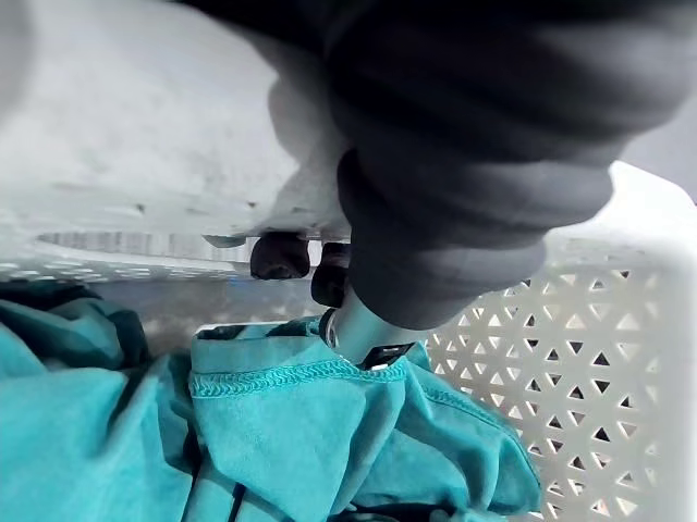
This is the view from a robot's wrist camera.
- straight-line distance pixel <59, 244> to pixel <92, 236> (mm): 8
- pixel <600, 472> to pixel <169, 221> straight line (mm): 203
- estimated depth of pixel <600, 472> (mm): 152
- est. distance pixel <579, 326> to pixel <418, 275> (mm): 141
